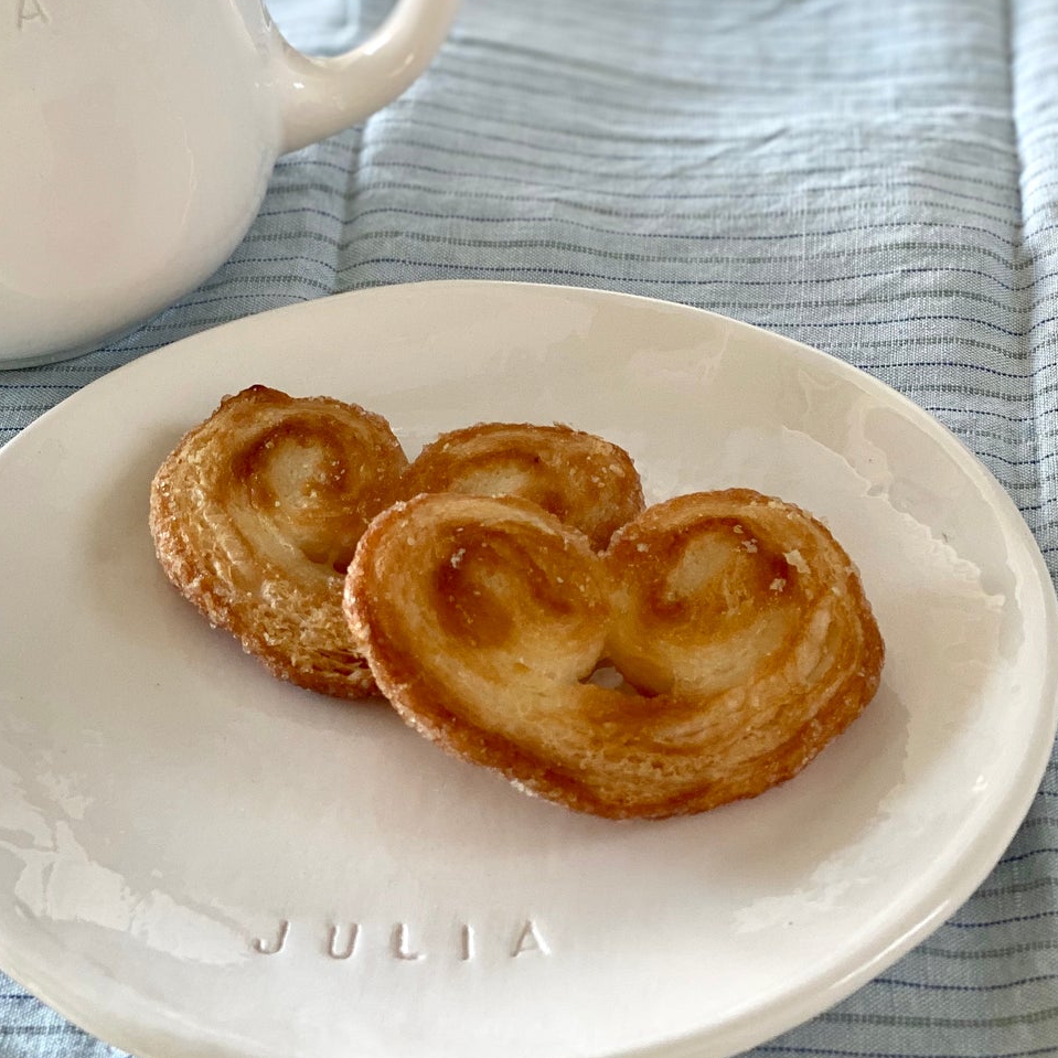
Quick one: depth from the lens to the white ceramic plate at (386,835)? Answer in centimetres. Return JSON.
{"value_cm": 48.1}
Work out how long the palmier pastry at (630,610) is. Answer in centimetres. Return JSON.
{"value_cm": 8.0}
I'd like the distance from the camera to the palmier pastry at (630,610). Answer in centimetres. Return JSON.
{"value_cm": 48.9}
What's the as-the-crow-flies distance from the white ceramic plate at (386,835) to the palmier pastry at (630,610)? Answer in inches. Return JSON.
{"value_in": 2.0}
